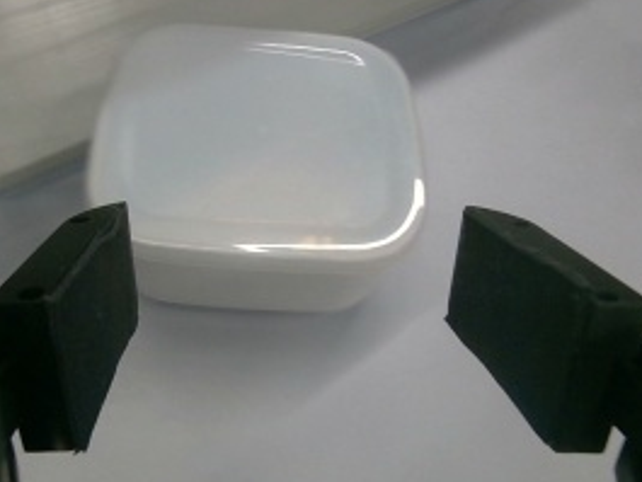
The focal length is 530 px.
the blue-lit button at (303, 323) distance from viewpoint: Not visible
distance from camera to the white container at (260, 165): 19.2 cm
